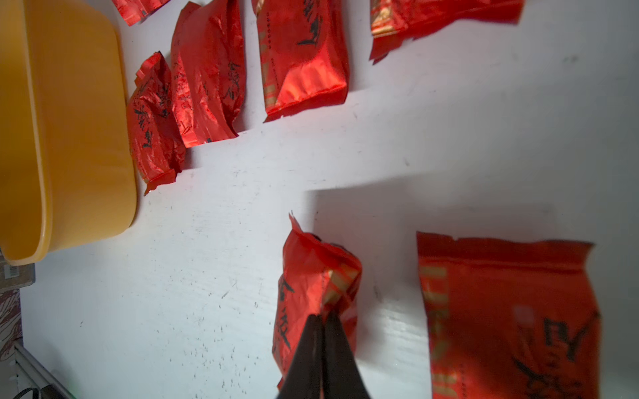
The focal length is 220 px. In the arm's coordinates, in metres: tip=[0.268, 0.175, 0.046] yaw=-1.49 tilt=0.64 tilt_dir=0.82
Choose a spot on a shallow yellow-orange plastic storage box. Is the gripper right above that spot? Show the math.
Shallow yellow-orange plastic storage box: at (67, 180)
Spot straight below the gripper: (350, 292)
Gap right in the picture ≈ -0.219 m
Gap up in the picture ≈ 0.061 m
Picture right, in the arm's axes = (cos(yaw), sin(yaw)) = (cos(-1.49), sin(-1.49)) = (0.081, -0.997)
Picture up, in the arm's axes = (-sin(yaw), cos(yaw)) = (0.997, 0.081)
Move = gap right × picture right + gap up × picture up = -0.219 × (0.081, -0.997) + 0.061 × (0.997, 0.081) = (0.043, 0.223) m
New position = tip + move = (0.268, 0.175) + (0.043, 0.223) = (0.311, 0.398) m
Length of the move = √(0.043² + 0.223²) = 0.227 m
Lined up (within 0.02 m)? 0.227 ≥ 0.02, so no
